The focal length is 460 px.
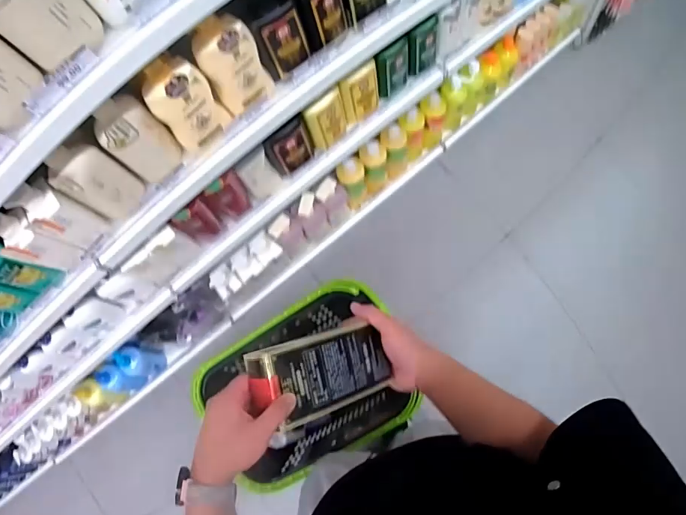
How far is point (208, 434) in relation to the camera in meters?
0.436

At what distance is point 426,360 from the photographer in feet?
1.813

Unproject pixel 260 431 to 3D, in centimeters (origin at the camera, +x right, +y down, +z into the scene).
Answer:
(-7.9, 17.5, 43.5)

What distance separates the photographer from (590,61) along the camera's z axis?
1406 mm

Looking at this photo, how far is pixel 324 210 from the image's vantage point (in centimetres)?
126.2

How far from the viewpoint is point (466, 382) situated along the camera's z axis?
50.9 centimetres

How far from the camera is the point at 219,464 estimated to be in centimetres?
41.4

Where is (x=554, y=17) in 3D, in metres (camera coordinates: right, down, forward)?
(0.754, -0.790, 1.280)

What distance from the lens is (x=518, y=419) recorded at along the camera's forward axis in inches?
17.68

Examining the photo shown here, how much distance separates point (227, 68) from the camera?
2.080 feet

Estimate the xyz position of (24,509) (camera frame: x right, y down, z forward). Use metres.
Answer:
(-1.159, 0.961, 1.236)

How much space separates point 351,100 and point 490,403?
721mm

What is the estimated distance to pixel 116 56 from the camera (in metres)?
0.451
